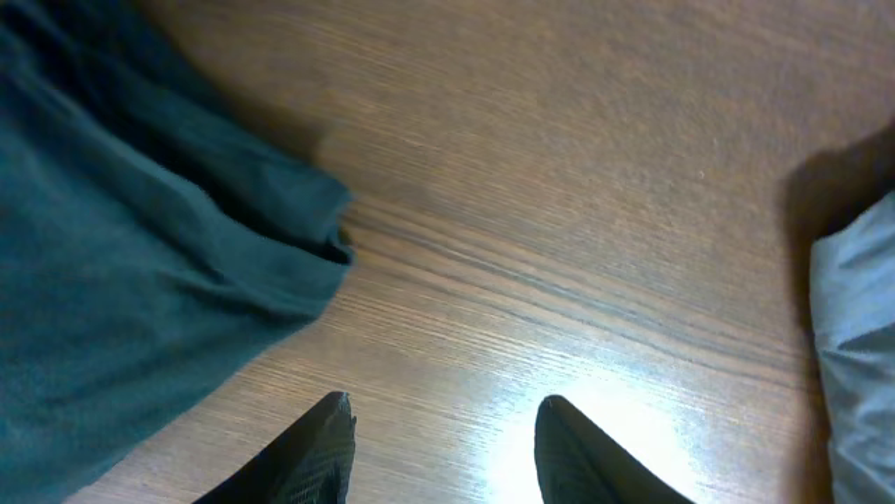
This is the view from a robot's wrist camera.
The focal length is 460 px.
Query: Sideways move to line up with the fabric at (x=175, y=258), please. Measure in inches.
Result: 5.3 inches to the left to line up with the fabric at (x=175, y=258).
Query: Is the fingertip distance to the grey garment at (x=853, y=256) shorter than 21 inches?
Result: Yes
Query: How far ahead of the fingertips is the fabric at (x=175, y=258), measured along the gripper's pointing direction (inches)?
Result: Something like 5.1 inches.
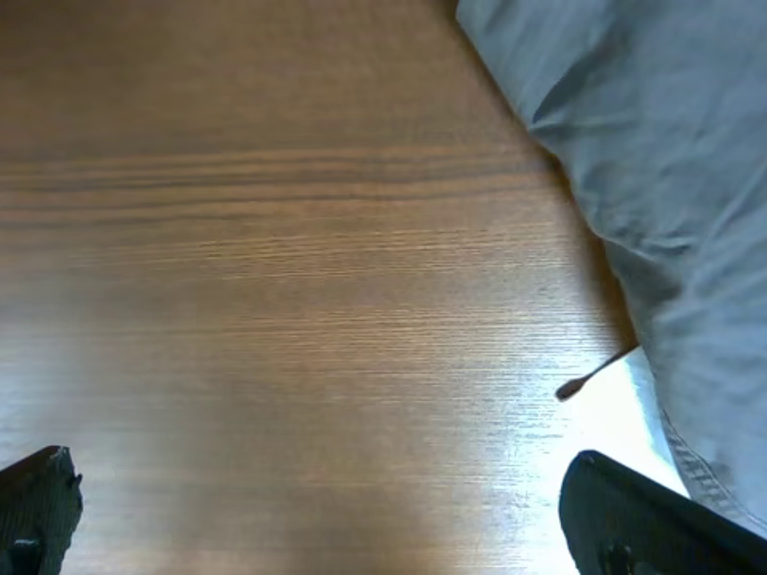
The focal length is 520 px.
Query: Sideways move to line up with the grey garment at (x=673, y=93), please. Measure in inches.
Result: 5.6 inches to the right to line up with the grey garment at (x=673, y=93).
Query: How far ahead of the fingertips is the grey garment at (x=673, y=93), measured along the gripper's pointing direction (inches)?
Result: Something like 6.0 inches.
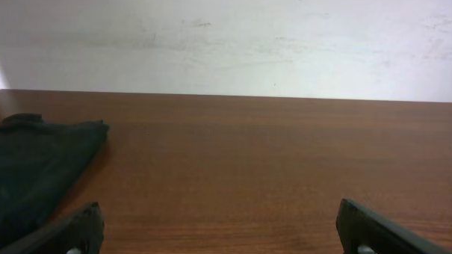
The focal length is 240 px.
Query: Sideways move to line up with the fabric at (x=39, y=152), please. Measure in inches.
Result: 10.2 inches to the left to line up with the fabric at (x=39, y=152).
Query: How far ahead of the fingertips is the fabric at (x=39, y=152), measured along the gripper's pointing direction (inches)?
Result: Something like 8.5 inches.
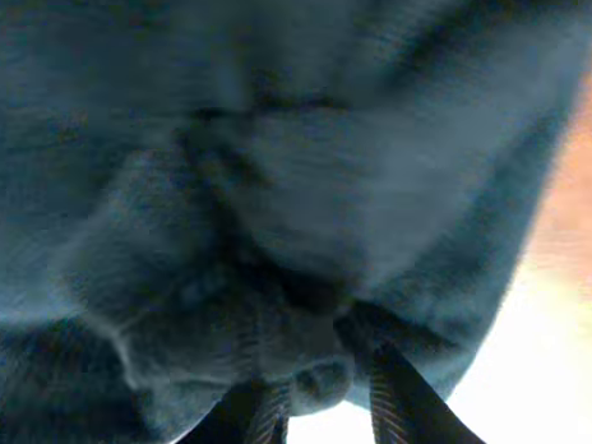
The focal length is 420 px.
Query: Sideways move to line up with the grey garment at (x=393, y=88), please. Measure in inches.
Result: 0.6 inches to the right to line up with the grey garment at (x=393, y=88).
Query: How far ahead of the fingertips is the grey garment at (x=393, y=88), measured along the gripper's pointing direction (inches)?
Result: Something like 1.4 inches.
